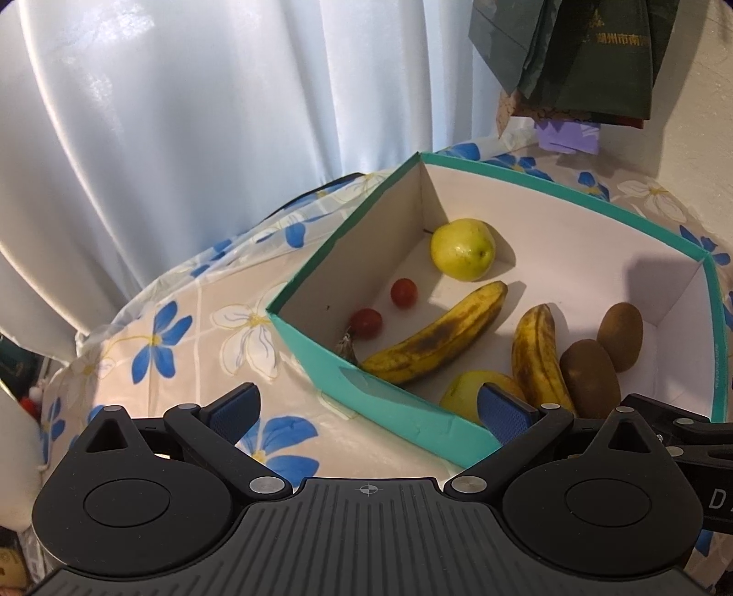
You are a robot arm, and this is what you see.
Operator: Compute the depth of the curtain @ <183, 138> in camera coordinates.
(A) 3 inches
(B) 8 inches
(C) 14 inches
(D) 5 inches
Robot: (C)
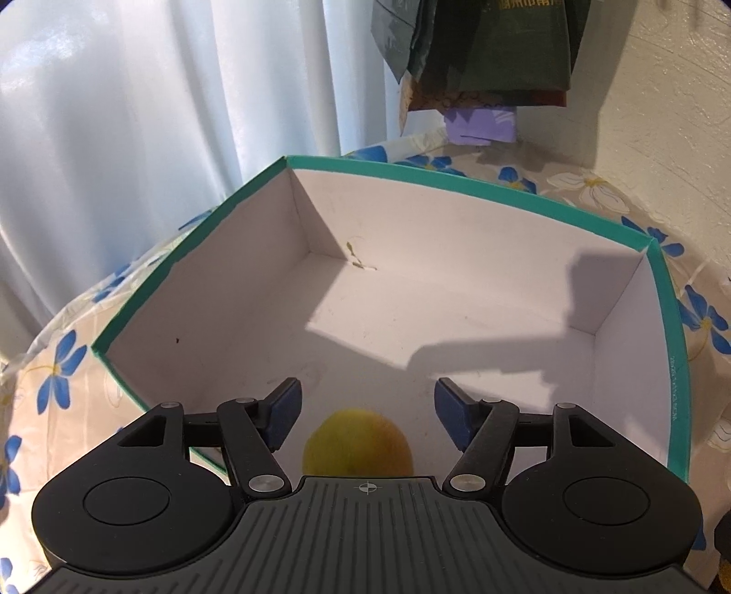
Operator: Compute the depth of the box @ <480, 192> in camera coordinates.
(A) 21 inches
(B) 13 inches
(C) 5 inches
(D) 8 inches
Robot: (D)
